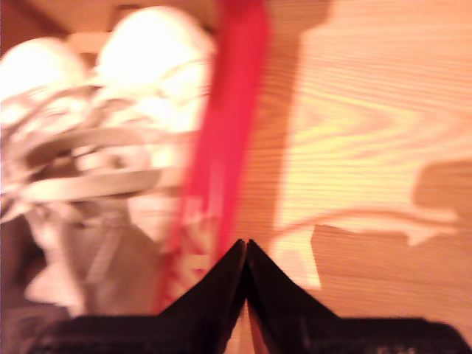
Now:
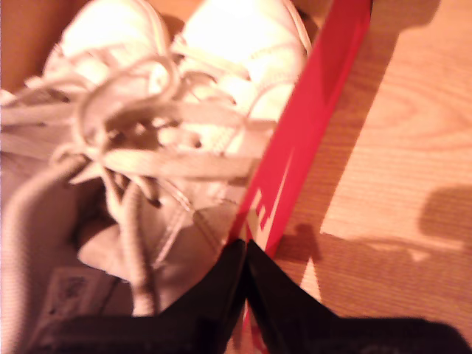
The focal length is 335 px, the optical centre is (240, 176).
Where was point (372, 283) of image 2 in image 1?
hidden
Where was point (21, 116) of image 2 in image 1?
out of view
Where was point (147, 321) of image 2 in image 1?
on the gripper
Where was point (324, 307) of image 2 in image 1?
on the gripper
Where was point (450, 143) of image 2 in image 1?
[304, 139]
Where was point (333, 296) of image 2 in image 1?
hidden
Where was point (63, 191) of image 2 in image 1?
out of view
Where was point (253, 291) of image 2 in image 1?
on the gripper
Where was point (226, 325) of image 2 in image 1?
on the gripper
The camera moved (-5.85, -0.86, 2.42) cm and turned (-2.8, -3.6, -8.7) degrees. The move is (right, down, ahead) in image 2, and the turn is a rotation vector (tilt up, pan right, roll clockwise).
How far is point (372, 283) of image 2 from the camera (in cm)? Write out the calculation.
Match in image 1: hidden, so can't triangulate
Depth ≈ 17.9 cm
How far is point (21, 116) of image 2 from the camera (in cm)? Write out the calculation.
Match in image 1: out of view, so can't triangulate
Depth ≈ 19.3 cm
